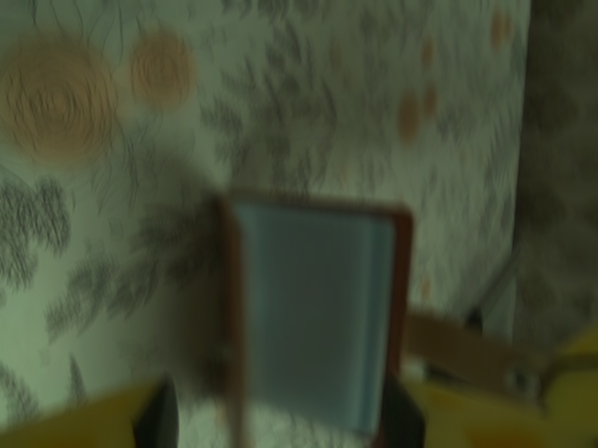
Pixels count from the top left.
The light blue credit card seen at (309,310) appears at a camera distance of 19cm.
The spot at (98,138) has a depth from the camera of 16cm.
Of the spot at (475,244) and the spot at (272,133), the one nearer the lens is the spot at (272,133).
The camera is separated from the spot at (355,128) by 29cm.
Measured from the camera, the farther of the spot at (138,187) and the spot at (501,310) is the spot at (501,310).
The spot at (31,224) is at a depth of 14cm.
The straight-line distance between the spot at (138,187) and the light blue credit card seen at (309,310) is 8cm.
